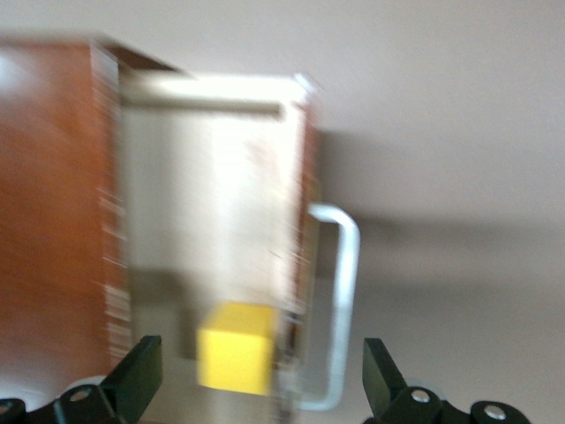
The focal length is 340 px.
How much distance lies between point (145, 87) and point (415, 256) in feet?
1.062

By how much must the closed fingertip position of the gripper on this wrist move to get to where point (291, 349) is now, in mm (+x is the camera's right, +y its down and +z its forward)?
(15, 27, 65)

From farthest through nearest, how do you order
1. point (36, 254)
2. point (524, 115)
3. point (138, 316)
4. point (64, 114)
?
1. point (524, 115)
2. point (138, 316)
3. point (36, 254)
4. point (64, 114)

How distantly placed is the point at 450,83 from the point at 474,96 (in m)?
0.028

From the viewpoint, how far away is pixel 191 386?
27.9 centimetres

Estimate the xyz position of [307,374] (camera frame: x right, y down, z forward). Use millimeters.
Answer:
(29, 206, 444)

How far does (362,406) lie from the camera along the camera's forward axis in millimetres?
442

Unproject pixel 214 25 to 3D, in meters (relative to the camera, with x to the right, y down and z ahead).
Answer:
(-0.076, -0.203, 0.362)

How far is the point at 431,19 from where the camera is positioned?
0.336m

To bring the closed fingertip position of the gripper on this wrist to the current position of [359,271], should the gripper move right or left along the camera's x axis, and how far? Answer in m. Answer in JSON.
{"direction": "right", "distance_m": 0.099}

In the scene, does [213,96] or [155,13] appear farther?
[155,13]

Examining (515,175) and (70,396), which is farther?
(515,175)

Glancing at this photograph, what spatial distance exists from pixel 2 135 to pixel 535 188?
457mm

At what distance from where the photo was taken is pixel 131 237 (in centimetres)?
23.2

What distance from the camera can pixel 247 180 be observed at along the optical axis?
23.9 centimetres

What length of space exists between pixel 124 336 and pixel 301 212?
140mm

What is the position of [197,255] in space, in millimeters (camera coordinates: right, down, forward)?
(-65, 30, 255)

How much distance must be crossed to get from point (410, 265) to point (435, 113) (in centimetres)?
16.9

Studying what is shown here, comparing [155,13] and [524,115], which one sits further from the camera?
[155,13]

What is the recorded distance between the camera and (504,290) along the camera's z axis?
0.383m

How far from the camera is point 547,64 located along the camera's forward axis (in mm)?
331

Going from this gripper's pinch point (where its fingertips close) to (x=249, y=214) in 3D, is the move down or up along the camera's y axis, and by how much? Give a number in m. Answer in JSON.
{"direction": "up", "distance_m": 0.063}

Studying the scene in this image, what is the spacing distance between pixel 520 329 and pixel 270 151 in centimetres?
36.5

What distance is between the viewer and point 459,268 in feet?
1.268

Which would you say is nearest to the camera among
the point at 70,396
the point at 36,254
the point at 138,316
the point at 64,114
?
the point at 70,396

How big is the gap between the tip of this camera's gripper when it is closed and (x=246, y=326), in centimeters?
5.5

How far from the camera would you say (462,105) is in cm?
35.0
